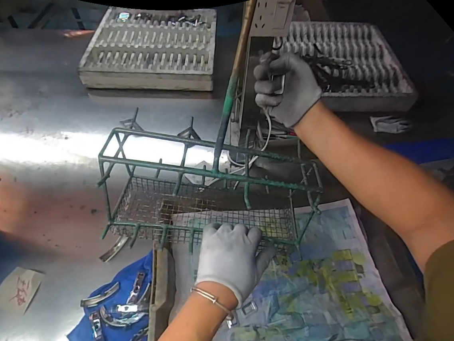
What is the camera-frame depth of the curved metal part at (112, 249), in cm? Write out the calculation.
Edges: (126, 237), (102, 261)
True span across the view ~ 9.8 cm
Span in the image = sqrt((126 - 102)**2 + (261 - 237)**2) = 34 px
Focal length ~ 260 px
Distance = focal length * true span / span in the image = 260 * 9.8 / 34 = 74.9 cm
